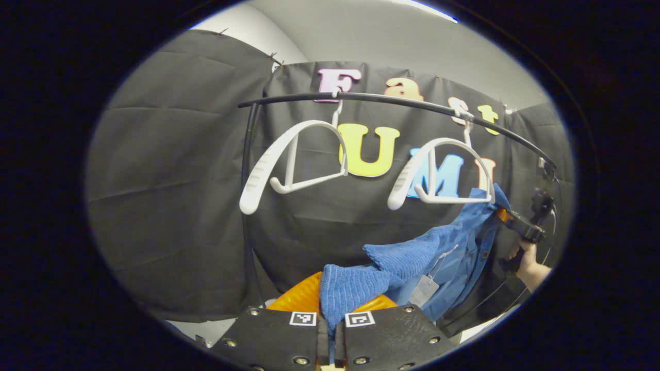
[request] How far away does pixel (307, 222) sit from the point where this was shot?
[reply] approx. 84.1 cm
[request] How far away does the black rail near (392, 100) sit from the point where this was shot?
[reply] approx. 24.6 cm
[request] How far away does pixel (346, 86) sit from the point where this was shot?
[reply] approx. 90.5 cm
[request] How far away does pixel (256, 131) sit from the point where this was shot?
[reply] approx. 91.0 cm
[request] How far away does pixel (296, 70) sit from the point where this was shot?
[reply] approx. 95.1 cm
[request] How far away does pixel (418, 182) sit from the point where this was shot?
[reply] approx. 82.9 cm
